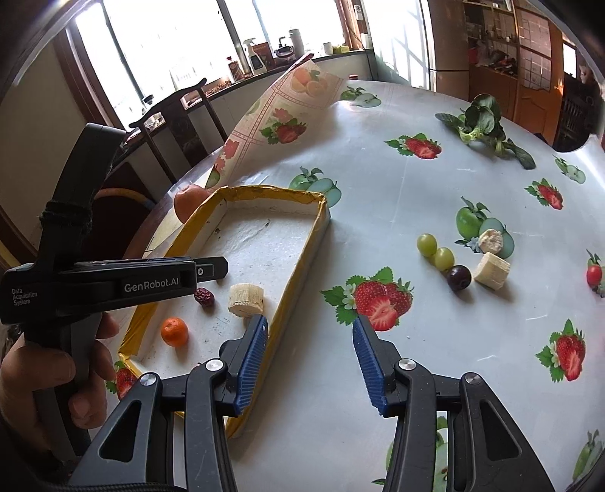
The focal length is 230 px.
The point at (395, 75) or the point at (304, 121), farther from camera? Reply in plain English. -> The point at (395, 75) is the more distant one.
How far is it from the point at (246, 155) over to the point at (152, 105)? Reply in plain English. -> Somewhere around 100.2 centimeters.
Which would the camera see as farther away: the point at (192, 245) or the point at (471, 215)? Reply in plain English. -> The more distant is the point at (192, 245).
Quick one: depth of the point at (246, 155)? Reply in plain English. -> The camera is 41.9 centimeters from the point at (246, 155).
